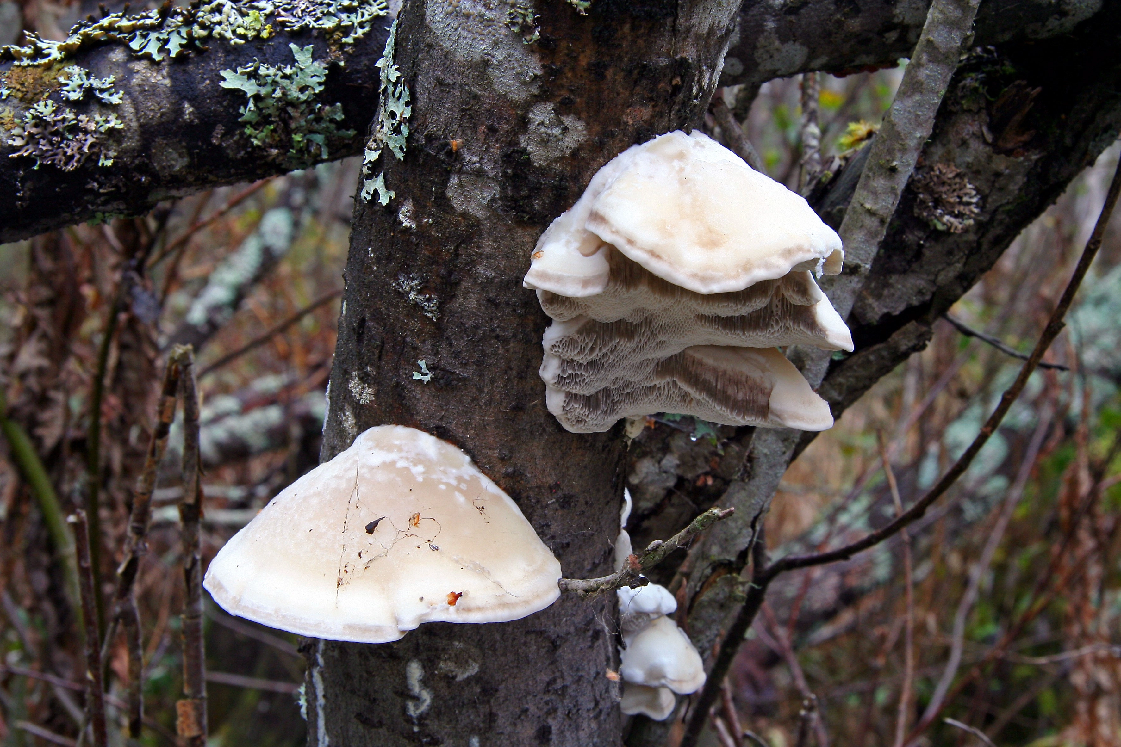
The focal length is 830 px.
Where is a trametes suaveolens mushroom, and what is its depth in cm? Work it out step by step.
Position in the image: (386, 546)
Endpoints: (211, 564), (537, 537)
Size in the image = √((537 - 211)² + (564 - 537)²) = 327 px
True size ≈ 10.0 cm
Distance = focal length · true size / size in the image = 830 · 10.0 / 327 = 25.4 cm
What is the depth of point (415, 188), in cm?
24.7
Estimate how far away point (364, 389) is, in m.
0.27
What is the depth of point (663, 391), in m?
0.28
